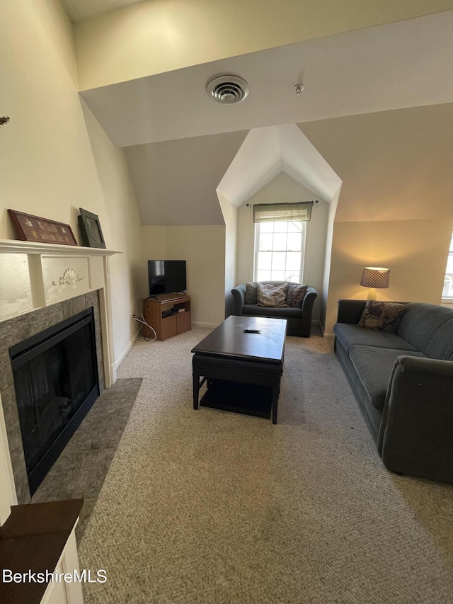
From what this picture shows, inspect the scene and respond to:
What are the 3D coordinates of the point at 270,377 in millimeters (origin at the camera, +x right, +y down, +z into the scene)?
(332, 573, 1811)

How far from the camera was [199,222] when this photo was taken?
13.0 ft

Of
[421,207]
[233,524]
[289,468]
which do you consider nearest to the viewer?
[233,524]

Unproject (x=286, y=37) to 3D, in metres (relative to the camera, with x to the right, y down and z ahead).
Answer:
(0.35, -1.54, 1.39)

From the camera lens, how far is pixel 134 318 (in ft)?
11.7

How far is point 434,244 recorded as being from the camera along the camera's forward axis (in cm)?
335

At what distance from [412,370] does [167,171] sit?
3.45m

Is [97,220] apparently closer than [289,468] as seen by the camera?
No

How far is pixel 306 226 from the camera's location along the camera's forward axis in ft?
14.8

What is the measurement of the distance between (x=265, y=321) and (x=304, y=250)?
2446 millimetres

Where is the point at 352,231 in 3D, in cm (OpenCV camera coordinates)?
(188, -106, 356)

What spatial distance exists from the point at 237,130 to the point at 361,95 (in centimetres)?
113

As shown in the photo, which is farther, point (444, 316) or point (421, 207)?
point (421, 207)

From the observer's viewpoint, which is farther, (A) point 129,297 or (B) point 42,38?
(A) point 129,297

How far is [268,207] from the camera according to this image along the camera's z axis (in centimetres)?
457

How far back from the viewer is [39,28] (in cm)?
145

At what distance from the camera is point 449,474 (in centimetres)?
134

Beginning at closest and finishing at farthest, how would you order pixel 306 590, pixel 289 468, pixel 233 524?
pixel 306 590, pixel 233 524, pixel 289 468

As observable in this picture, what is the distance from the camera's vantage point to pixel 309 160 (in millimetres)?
3264

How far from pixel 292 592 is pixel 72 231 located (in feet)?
7.91

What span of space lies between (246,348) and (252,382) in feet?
0.91

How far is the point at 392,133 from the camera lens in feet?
8.12

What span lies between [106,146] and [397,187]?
3459mm
